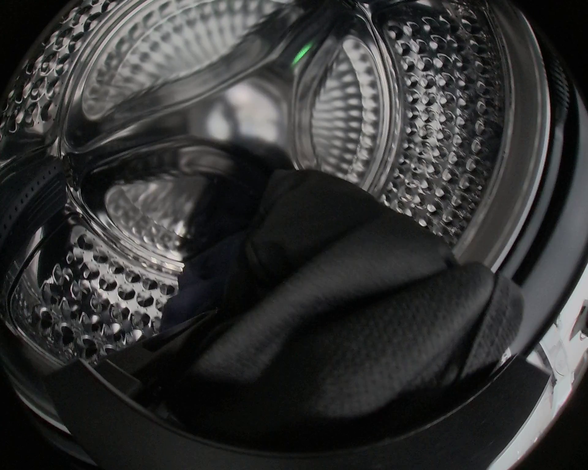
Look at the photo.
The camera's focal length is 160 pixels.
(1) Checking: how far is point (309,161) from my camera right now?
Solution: 0.20 meters
